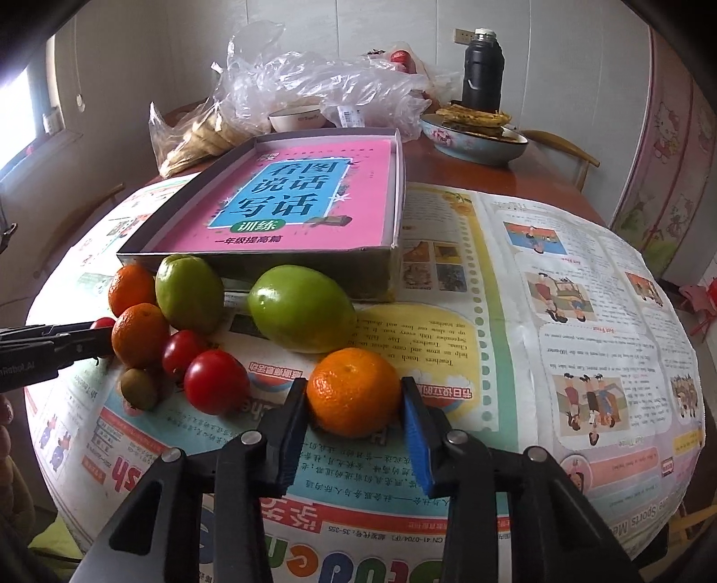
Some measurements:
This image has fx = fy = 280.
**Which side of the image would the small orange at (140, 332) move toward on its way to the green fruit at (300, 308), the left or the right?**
right

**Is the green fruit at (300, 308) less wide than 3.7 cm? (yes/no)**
no

